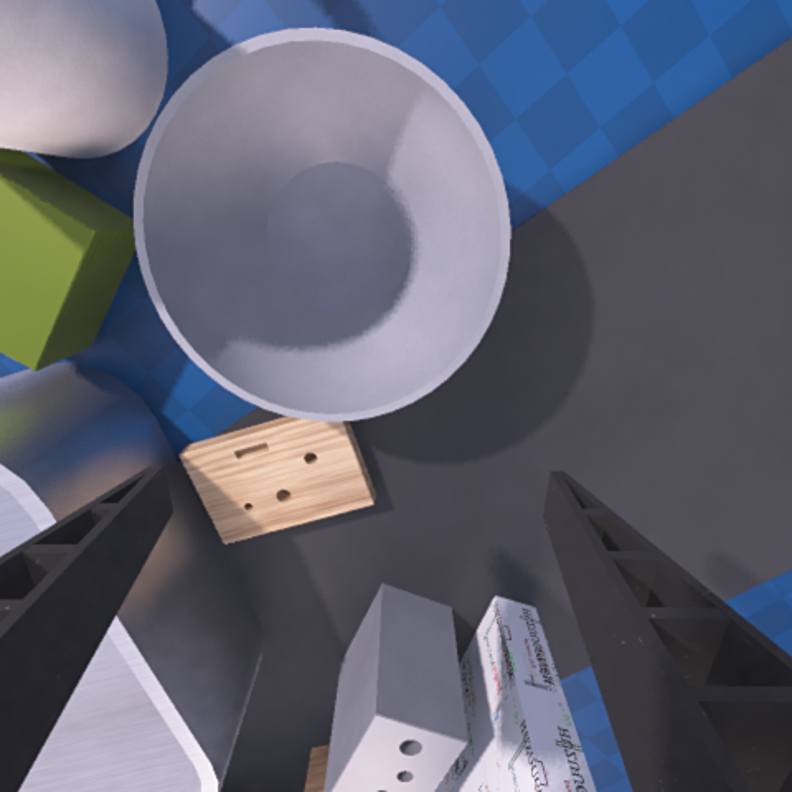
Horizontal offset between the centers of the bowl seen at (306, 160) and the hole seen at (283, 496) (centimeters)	11.7
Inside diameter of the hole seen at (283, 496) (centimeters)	0.7
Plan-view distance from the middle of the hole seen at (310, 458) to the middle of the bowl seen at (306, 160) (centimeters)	9.5
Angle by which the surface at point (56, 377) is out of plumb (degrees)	0
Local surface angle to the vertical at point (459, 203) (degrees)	35
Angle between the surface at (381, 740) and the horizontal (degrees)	0
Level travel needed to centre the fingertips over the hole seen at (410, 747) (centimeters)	14.1
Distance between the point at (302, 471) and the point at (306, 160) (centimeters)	12.9
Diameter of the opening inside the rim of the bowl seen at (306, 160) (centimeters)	11.3
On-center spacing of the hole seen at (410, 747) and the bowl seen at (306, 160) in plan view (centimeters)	19.3
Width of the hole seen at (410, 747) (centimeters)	0.9
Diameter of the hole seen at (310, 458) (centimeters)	0.6
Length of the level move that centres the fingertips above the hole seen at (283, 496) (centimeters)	7.6
